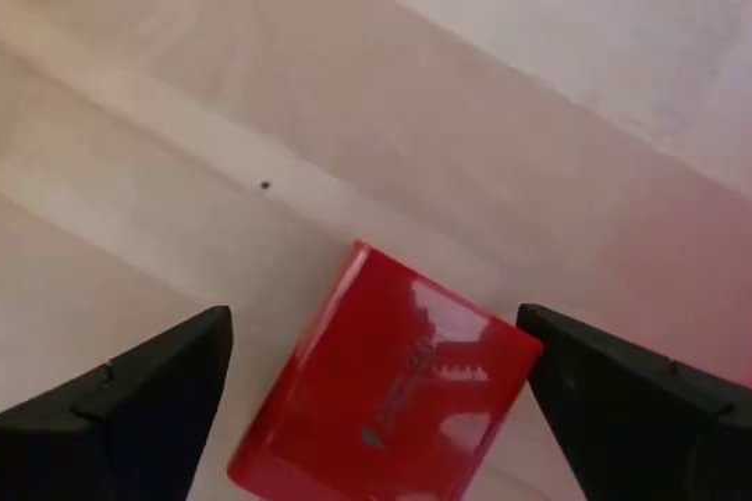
Prompt: Where is the red block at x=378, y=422 relative to my fingertips, in my own frame (cm)? Reply in plain English.
Response: The red block is 0.3 centimetres left, 0.6 centimetres down and 2.6 centimetres back.

